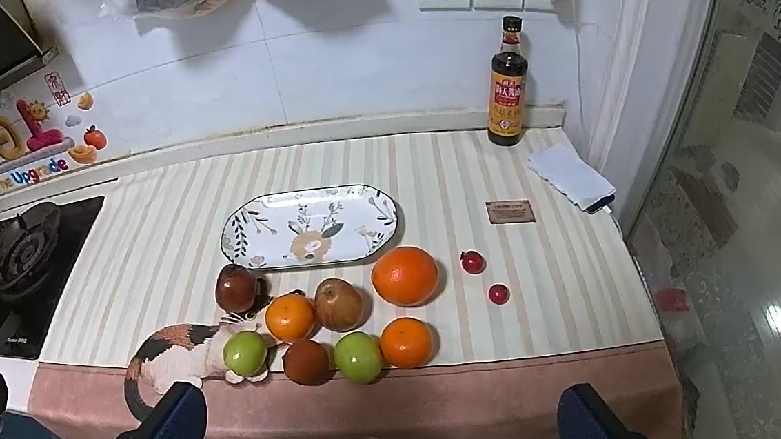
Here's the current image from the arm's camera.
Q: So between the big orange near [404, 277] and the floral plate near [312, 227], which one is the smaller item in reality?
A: the big orange
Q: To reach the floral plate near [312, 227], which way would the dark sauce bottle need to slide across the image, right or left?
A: left
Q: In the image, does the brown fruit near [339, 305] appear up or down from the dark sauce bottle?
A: down
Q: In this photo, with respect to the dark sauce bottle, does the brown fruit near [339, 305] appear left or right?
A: left
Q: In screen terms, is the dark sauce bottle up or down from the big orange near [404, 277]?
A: up
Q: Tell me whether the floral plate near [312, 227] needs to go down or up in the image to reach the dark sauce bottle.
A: up
